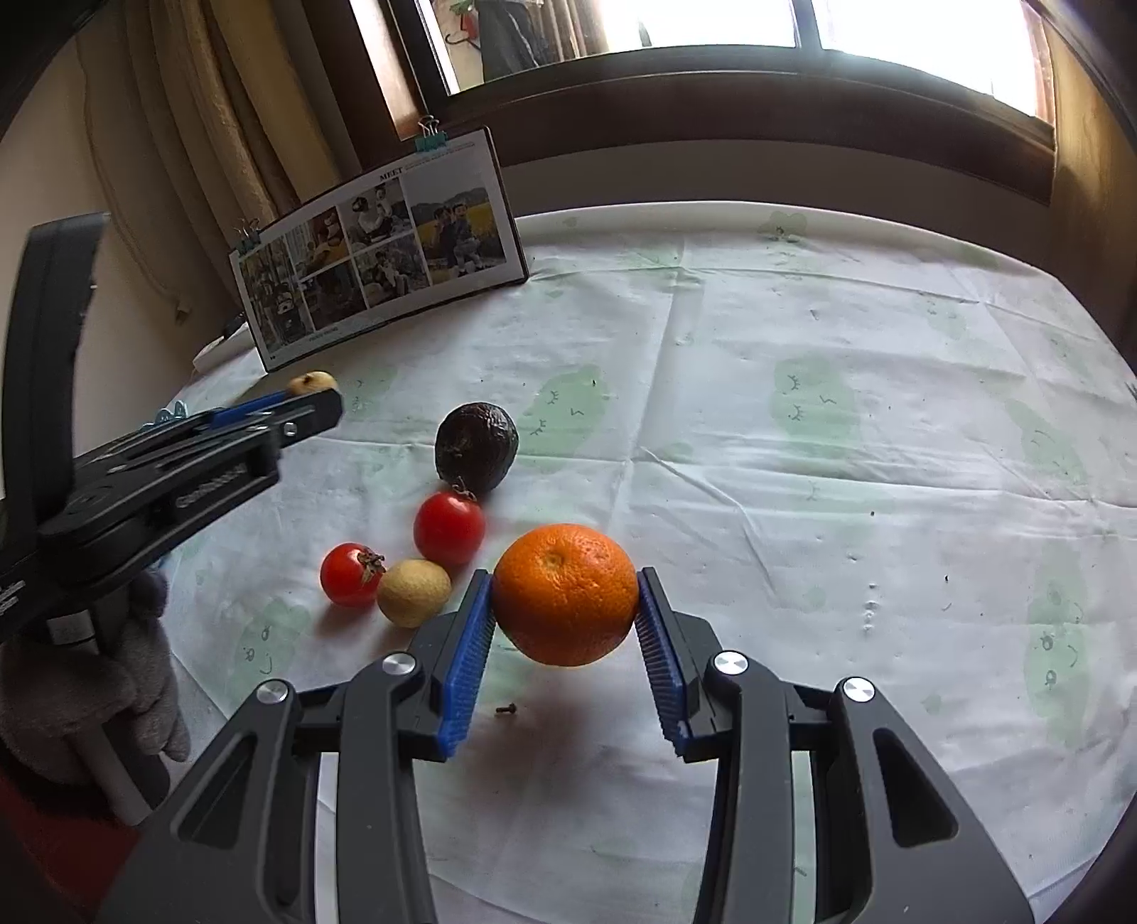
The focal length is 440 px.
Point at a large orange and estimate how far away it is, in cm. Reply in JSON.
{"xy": [566, 591], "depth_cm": 10.1}
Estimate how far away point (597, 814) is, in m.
0.096
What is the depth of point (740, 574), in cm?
13.6
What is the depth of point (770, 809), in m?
0.041
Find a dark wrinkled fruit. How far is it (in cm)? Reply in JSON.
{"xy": [475, 444], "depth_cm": 17.8}
